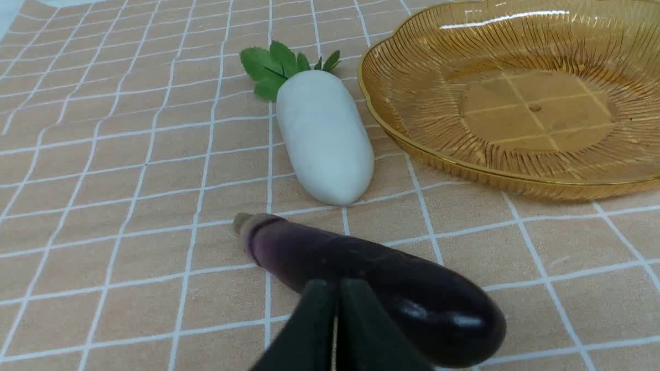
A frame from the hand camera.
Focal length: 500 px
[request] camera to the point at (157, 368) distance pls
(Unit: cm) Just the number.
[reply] 24.7
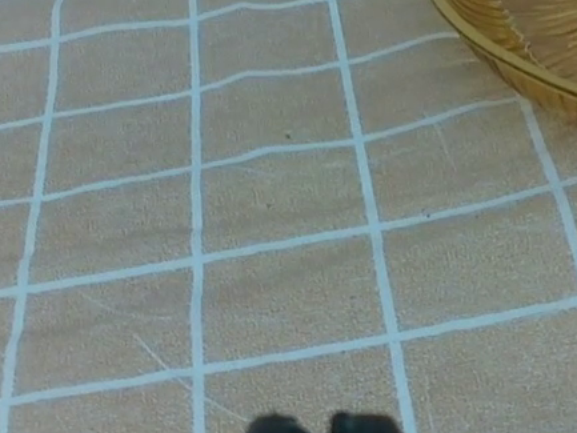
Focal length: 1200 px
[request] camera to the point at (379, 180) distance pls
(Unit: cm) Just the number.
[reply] 32.9
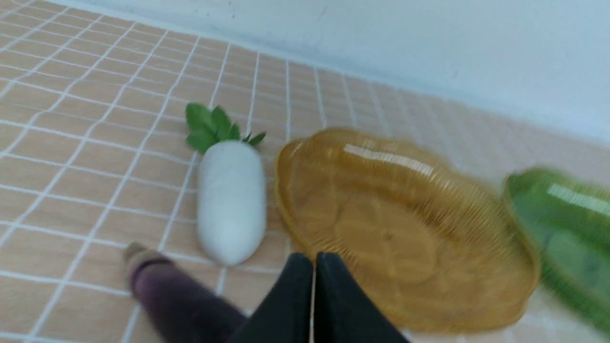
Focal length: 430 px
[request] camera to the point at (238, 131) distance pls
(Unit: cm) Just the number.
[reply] 44.8
